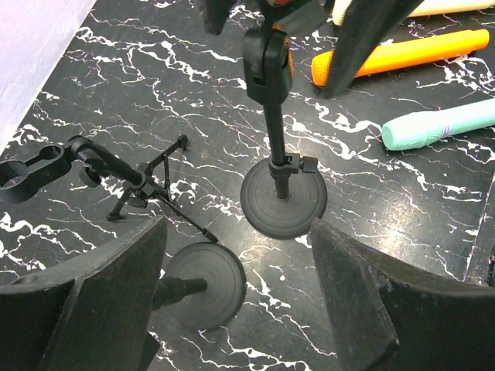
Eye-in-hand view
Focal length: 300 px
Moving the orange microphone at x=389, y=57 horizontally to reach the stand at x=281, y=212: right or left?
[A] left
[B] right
A
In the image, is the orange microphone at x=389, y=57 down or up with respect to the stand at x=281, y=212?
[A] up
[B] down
A
